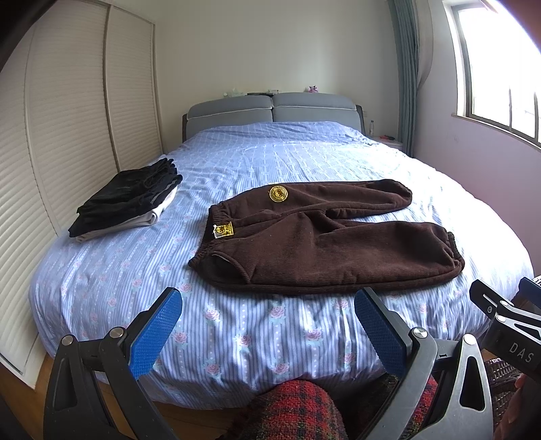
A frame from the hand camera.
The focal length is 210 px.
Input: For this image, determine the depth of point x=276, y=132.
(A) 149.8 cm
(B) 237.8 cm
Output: (A) 149.8 cm
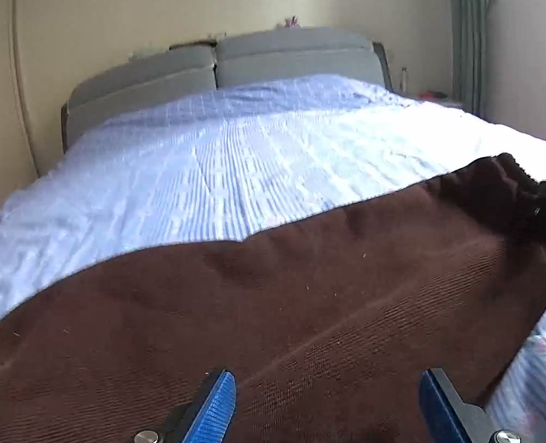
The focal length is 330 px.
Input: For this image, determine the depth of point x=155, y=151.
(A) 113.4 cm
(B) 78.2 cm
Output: (B) 78.2 cm
